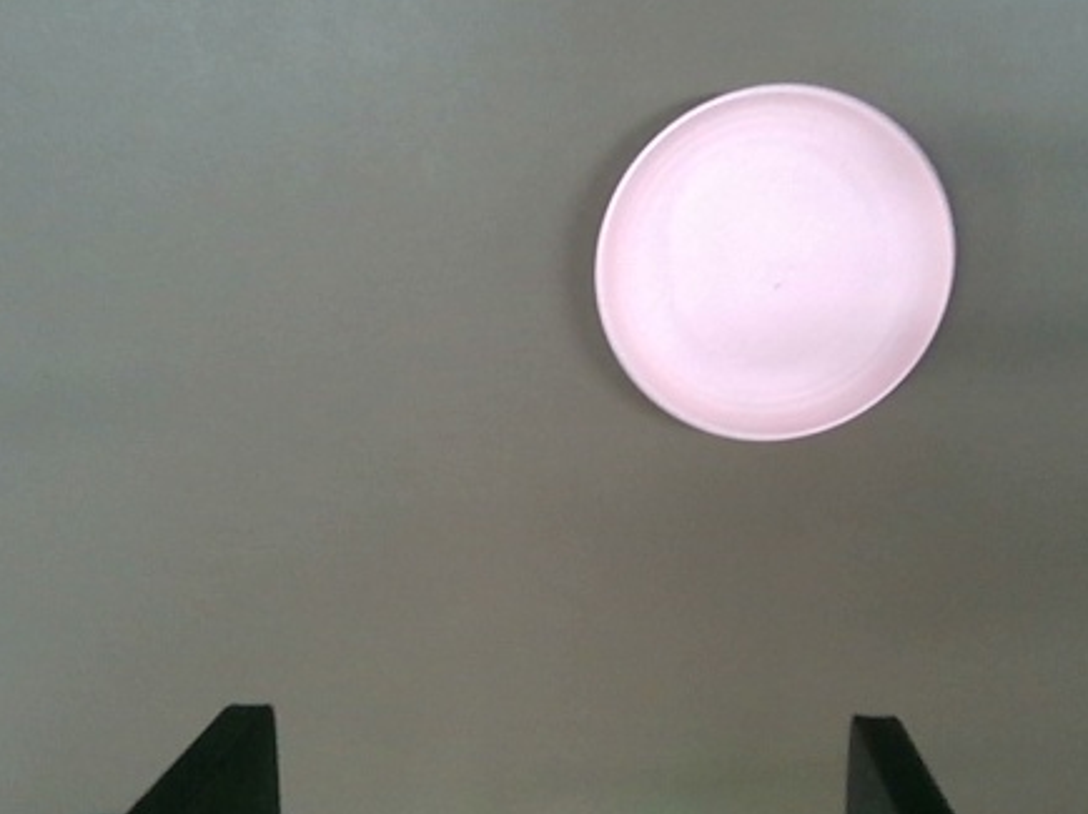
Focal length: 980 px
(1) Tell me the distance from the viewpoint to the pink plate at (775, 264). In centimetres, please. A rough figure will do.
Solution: About 56 centimetres.
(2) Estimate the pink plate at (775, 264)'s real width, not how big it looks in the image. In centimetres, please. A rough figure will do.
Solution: That'd be about 20 centimetres.
